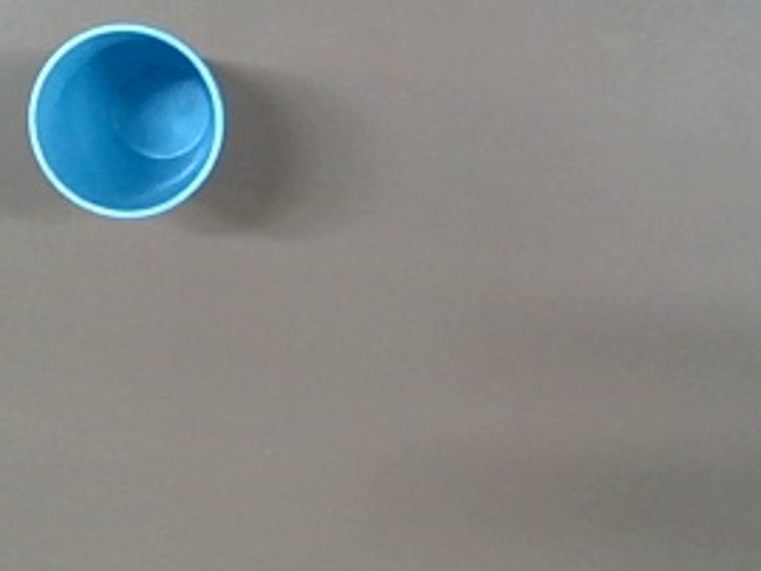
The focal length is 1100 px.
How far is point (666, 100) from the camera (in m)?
0.551
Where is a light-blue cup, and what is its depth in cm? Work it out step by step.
Location: (125, 111)
Edge pixels: (127, 26), (127, 216)
Span in the image = 216 - 26 = 190 px
Actual span ≈ 8.5 cm
Distance from the camera = focal length * actual span / span in the image = 1100 * 8.5 / 190 = 49.2 cm
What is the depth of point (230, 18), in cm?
54.0
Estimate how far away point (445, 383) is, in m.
0.574
